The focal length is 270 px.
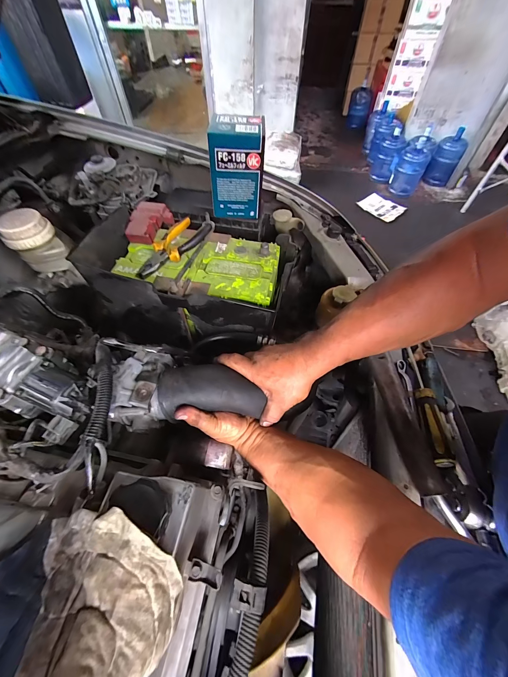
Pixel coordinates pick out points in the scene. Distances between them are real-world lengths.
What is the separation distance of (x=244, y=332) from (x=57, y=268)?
0.395 metres

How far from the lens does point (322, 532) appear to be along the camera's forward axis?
0.893 feet

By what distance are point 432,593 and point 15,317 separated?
735mm

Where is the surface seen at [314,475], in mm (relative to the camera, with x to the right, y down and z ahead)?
(69, 155, 303)

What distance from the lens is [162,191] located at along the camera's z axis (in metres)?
0.642

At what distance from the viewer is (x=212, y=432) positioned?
14.68 inches

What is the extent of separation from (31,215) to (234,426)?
0.519 m

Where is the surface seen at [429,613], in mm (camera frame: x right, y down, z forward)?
(105, 164, 160)

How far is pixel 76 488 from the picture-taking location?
0.327 m

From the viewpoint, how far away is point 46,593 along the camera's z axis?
0.775 feet

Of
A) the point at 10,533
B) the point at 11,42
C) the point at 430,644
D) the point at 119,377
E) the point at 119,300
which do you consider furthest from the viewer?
the point at 11,42

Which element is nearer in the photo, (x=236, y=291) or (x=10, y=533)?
(x=10, y=533)

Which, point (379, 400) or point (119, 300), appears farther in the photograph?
point (119, 300)

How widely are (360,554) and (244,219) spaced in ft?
1.924

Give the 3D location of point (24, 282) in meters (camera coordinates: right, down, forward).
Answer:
(-0.469, -0.114, 0.545)

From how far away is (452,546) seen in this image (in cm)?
18.8

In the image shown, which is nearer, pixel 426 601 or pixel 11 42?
pixel 426 601

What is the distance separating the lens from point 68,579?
0.245 meters

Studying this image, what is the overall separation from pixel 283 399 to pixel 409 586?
210 mm

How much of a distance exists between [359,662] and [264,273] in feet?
1.878

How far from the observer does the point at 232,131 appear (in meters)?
0.465

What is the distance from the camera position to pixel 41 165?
59.7 centimetres

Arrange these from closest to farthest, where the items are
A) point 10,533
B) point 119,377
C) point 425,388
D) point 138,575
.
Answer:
point 138,575
point 10,533
point 119,377
point 425,388
